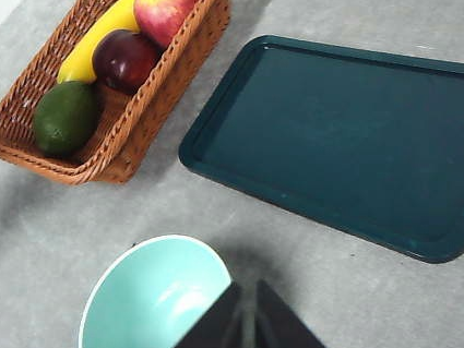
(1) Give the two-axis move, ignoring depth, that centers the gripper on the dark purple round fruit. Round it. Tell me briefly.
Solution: 12 cm left and 1 cm up.
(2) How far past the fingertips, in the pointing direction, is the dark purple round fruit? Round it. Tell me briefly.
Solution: It's 40 cm.
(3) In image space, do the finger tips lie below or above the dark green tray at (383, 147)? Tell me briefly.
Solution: The finger tips appear below the dark green tray at (383, 147) in the photo.
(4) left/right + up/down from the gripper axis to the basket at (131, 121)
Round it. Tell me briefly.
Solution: Go 10 cm left and 4 cm down.
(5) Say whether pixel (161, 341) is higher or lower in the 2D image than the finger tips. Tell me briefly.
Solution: In the 2D image, pixel (161, 341) appears lower than the finger tips.
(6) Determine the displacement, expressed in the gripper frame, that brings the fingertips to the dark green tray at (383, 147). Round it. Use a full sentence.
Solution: The gripper should go 11 cm right, 4 cm down and 27 cm forward.
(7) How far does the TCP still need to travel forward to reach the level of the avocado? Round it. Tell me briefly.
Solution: Around 38 cm forward.
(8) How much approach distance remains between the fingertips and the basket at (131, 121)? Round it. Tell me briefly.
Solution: About 32 cm.
